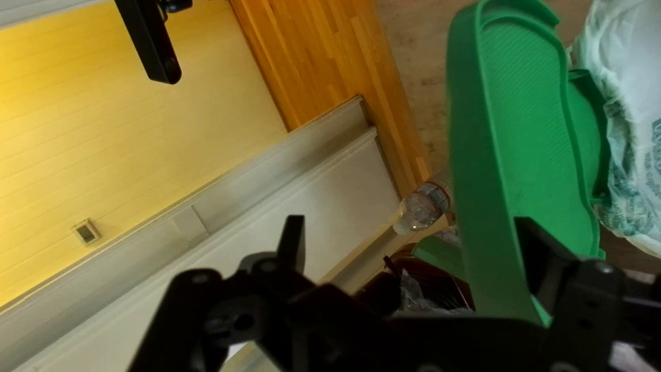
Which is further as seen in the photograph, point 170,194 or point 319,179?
point 170,194

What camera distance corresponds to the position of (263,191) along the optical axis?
1.92 metres

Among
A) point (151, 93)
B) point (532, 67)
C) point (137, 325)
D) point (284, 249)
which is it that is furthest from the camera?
point (151, 93)

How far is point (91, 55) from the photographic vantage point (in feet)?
7.59

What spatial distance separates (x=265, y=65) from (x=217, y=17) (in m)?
0.47

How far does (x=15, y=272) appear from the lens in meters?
2.15

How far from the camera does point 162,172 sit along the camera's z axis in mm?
2615

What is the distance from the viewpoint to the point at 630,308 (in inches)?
4.37

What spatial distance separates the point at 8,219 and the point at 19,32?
1.04m

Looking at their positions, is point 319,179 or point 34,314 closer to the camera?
point 34,314

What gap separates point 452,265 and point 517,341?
49.0 cm

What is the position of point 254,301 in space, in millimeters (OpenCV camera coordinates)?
(-24, 34, 112)

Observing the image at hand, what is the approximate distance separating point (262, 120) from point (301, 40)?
2.740 feet

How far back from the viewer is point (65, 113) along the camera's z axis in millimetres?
2260

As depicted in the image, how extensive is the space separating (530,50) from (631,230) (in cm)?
18.5

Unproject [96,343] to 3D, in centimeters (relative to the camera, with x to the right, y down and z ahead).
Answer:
(-90.9, 59.8, 145.3)

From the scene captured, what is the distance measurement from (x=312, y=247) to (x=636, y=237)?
1847 millimetres

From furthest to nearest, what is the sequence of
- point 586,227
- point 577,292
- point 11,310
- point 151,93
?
point 151,93 → point 11,310 → point 586,227 → point 577,292

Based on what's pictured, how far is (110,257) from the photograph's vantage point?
150.5cm

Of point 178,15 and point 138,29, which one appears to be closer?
point 138,29

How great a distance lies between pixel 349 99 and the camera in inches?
90.01

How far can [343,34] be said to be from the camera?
212.0 centimetres

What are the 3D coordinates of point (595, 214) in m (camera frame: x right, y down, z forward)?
(0.221, 0.022, 0.321)
